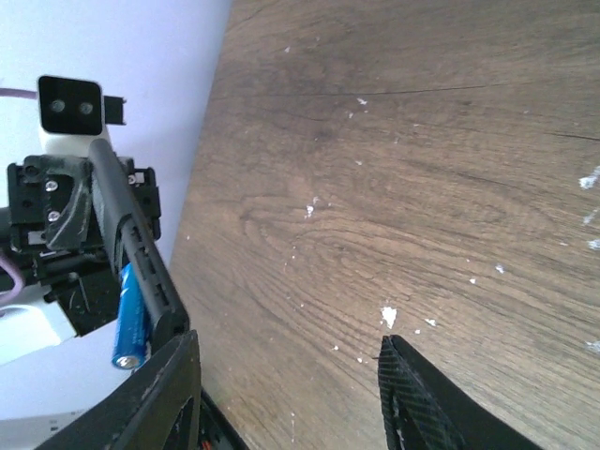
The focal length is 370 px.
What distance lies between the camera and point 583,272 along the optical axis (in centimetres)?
24.7

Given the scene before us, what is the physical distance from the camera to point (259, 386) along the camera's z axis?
48.2 cm

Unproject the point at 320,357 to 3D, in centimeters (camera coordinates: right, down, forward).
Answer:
(2.5, 14.9, 41.1)

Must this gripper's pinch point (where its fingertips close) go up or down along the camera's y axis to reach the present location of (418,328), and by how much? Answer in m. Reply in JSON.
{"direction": "down", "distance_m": 0.059}

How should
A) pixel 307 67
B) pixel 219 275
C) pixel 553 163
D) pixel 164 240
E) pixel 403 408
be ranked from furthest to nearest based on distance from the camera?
pixel 164 240 > pixel 219 275 > pixel 307 67 > pixel 553 163 > pixel 403 408

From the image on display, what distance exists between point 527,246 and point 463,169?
83 mm

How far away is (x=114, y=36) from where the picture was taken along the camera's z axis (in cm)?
62.4

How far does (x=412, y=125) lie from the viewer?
36.0cm

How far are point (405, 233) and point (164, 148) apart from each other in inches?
21.74

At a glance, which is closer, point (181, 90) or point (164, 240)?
point (181, 90)

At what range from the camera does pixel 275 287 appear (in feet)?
1.585

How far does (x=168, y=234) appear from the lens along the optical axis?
783 millimetres

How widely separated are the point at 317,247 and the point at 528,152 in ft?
0.768

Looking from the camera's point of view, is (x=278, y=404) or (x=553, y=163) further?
(x=278, y=404)

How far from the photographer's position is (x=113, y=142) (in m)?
0.668

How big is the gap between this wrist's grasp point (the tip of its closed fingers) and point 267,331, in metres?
0.405

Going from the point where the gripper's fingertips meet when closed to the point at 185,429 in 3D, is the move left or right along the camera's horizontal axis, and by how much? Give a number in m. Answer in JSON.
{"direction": "left", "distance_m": 0.027}

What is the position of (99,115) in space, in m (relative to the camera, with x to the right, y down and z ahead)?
(-0.154, -0.085, 0.282)

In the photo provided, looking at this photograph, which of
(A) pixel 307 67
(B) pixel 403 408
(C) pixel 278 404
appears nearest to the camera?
(B) pixel 403 408

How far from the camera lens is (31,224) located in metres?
0.262

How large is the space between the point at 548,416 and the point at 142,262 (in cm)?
28.5

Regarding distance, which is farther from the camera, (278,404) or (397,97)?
(278,404)

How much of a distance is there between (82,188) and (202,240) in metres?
0.438

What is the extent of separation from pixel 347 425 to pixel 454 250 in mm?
210

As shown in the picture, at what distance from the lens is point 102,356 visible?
30.03 inches

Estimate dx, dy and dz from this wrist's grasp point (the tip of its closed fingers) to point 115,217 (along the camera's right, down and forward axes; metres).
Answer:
(-0.082, -0.037, 0.065)

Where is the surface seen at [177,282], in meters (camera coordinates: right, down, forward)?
(-0.228, 0.109, 0.691)
